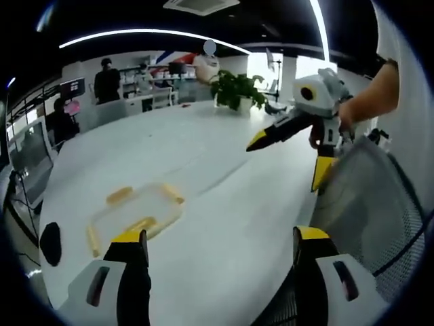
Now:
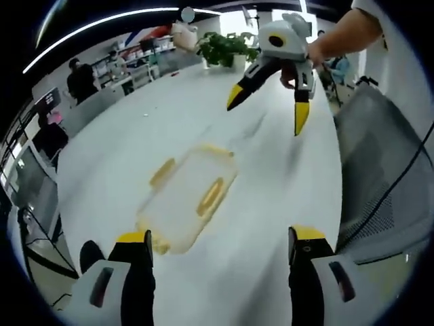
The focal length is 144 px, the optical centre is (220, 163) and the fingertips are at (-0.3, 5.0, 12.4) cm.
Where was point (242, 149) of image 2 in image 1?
[196, 197]
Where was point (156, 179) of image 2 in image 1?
[113, 199]
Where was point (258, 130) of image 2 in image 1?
[224, 180]
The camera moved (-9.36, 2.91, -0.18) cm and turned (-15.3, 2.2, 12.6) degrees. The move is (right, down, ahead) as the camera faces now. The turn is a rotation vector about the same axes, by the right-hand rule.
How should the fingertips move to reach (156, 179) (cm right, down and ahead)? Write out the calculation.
Same point in image 1: (113, 199)
Lens distortion: too large to triangulate
Depth by eye ~ 21.2 cm
Right of the camera ~ -10.2 cm
Down from the camera ~ 2.5 cm
From the fingertips = (right, down, depth) - fingertips = (-10.2, 2.5, 21.2) - (-0.3, 5.0, 12.4) = (-9.9, -2.5, 8.8) cm
Between the fingers? no
